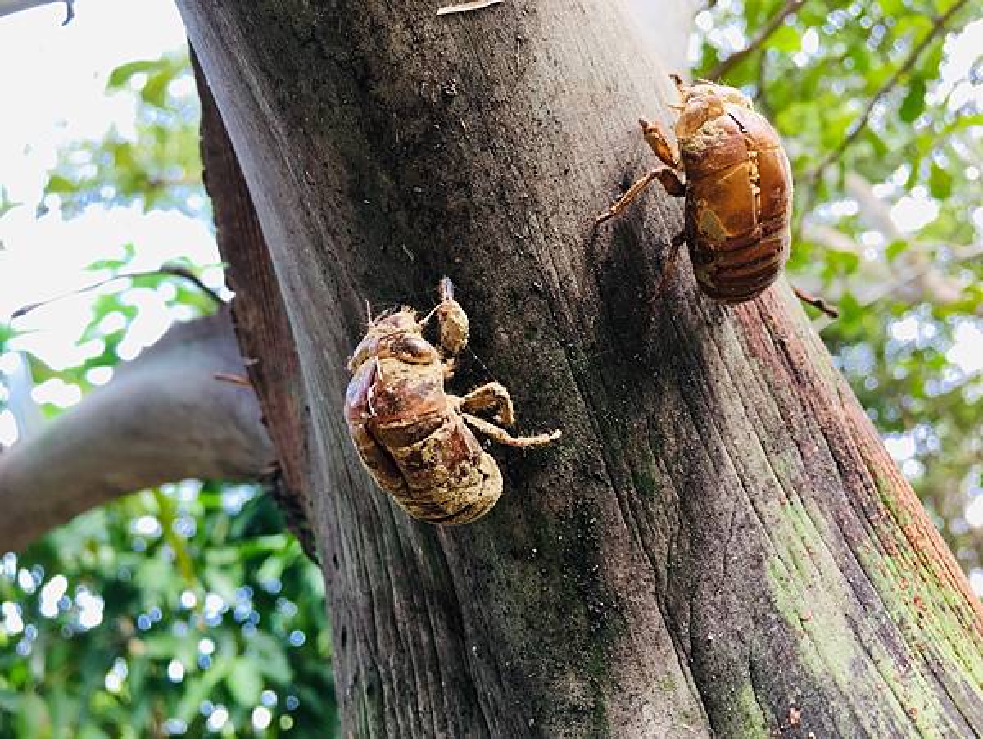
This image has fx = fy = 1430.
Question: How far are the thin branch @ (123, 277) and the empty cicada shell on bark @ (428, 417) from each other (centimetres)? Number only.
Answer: 12.7

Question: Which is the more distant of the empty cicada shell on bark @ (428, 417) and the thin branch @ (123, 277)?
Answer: thin branch

